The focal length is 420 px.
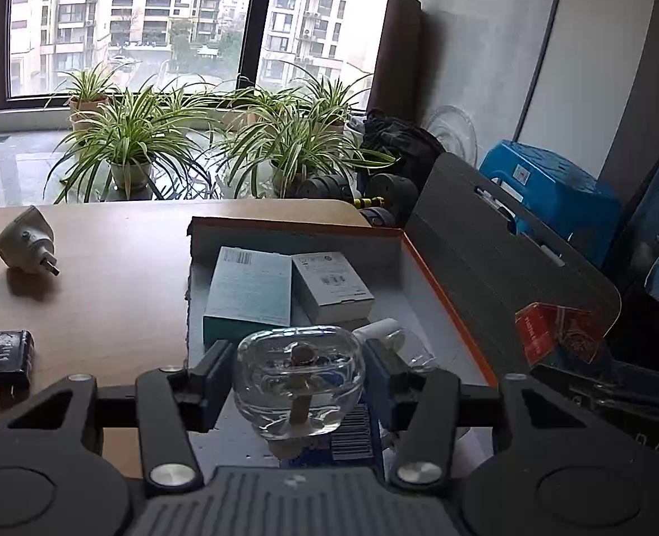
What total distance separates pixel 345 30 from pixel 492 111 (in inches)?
34.81

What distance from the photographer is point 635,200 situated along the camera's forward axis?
0.804 m

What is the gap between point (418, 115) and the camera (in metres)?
1.796

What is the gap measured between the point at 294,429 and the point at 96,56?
1983mm

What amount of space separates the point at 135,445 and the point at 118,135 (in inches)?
43.71

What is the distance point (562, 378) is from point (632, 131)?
1001 millimetres

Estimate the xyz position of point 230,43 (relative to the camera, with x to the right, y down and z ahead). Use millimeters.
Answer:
(-441, -1033, 1693)

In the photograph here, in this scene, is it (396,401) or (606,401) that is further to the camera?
(606,401)

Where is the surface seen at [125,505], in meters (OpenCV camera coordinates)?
(-0.029, 0.036, 0.049)

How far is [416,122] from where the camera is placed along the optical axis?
71.33 inches

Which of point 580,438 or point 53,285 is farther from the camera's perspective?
point 53,285

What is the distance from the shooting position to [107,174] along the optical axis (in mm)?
1120

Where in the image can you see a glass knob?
(298, 385)

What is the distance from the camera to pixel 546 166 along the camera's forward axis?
813 millimetres

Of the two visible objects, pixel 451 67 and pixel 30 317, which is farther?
pixel 451 67

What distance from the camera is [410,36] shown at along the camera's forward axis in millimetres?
1612

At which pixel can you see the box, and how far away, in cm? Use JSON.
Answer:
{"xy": [439, 299], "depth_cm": 38.8}

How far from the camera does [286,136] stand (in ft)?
4.020

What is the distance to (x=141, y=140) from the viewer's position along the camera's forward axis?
110.4 centimetres
